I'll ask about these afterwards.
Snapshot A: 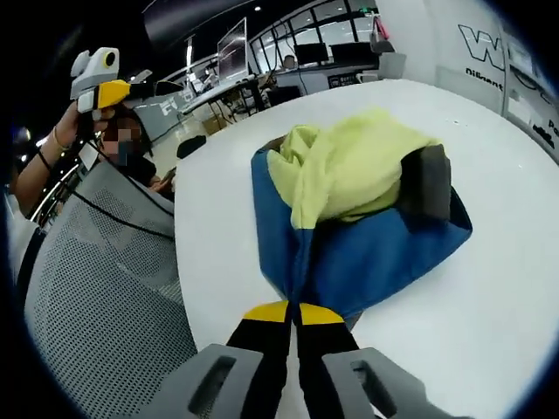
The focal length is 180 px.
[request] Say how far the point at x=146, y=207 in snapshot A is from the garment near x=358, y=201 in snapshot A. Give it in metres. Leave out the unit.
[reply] 0.289
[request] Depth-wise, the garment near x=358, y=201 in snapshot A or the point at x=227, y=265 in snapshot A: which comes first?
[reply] garment near x=358, y=201 in snapshot A
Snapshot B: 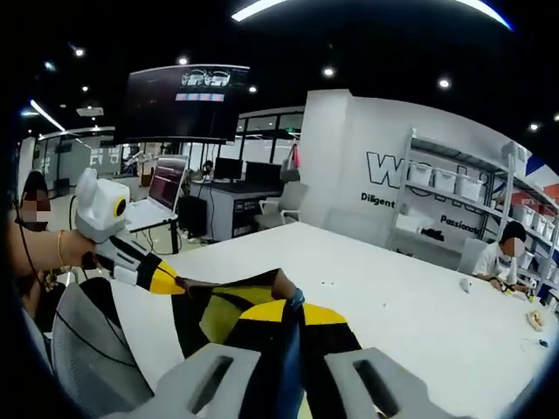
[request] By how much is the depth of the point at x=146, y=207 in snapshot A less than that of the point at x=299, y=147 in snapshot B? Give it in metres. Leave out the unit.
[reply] 2.576
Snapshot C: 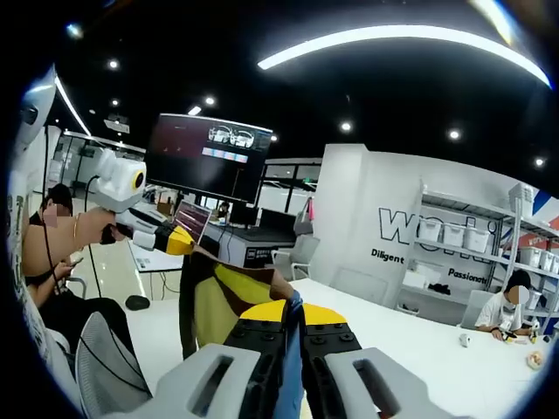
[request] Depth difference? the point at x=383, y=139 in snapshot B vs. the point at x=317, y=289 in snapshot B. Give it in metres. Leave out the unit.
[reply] 1.780
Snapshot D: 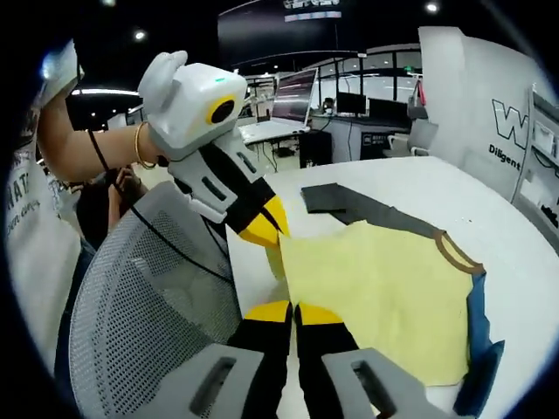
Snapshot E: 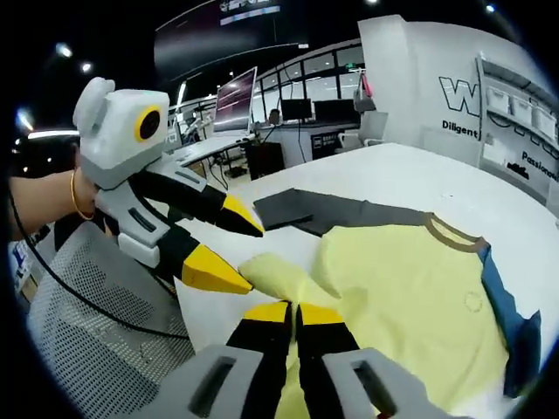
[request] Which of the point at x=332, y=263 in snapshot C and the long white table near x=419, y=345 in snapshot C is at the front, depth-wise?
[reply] long white table near x=419, y=345 in snapshot C
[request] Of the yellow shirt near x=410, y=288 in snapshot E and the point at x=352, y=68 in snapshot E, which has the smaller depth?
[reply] yellow shirt near x=410, y=288 in snapshot E
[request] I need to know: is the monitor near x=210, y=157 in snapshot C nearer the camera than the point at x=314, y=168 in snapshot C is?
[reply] yes
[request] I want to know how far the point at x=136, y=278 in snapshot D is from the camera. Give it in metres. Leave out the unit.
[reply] 0.133
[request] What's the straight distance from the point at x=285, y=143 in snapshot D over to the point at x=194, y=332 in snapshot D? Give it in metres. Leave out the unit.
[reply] 4.133
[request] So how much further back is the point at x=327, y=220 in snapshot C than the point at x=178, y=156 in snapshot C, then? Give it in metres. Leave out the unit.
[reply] 2.177
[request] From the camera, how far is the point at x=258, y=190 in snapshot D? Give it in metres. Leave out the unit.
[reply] 0.167
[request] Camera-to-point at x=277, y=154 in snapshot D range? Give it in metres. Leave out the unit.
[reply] 3.418
